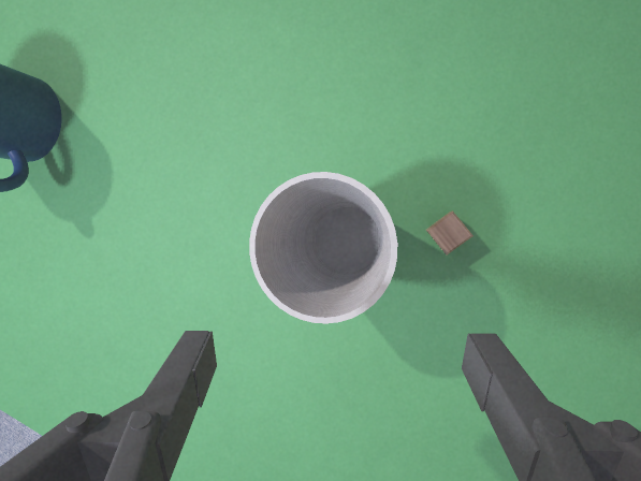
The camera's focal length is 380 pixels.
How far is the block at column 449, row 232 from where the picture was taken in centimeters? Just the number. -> 23.6
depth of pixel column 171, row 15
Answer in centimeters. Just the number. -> 29.3
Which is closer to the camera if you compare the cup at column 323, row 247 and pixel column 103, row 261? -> cup at column 323, row 247
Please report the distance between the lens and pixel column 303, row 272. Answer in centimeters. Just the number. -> 23.4
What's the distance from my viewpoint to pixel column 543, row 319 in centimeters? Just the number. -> 24.5
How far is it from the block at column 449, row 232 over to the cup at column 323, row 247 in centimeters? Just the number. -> 8.6
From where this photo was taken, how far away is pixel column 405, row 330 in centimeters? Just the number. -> 26.5
